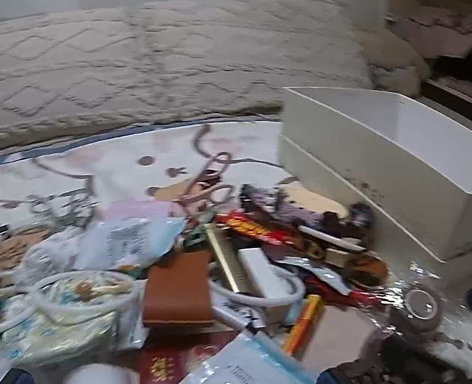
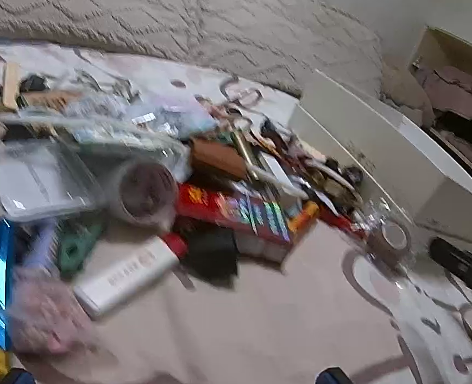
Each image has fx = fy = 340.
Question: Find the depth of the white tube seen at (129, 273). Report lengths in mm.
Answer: 173 mm

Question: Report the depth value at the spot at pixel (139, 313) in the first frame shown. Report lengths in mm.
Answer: 207 mm

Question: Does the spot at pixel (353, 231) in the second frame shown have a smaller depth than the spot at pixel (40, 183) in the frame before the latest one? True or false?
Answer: true

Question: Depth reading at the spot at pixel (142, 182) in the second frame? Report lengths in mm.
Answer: 209 mm

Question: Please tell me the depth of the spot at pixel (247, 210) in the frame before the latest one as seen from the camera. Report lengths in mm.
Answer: 334 mm

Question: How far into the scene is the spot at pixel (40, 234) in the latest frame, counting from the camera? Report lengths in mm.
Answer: 163 mm

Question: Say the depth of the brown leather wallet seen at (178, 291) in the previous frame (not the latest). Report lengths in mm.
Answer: 209 mm

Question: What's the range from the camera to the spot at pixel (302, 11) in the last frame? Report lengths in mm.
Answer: 915 mm

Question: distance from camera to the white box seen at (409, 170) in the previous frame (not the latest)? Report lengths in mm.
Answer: 289 mm

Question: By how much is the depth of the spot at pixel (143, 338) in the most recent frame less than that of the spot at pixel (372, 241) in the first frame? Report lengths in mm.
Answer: 194 mm

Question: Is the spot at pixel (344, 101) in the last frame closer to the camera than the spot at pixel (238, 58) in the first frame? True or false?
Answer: true

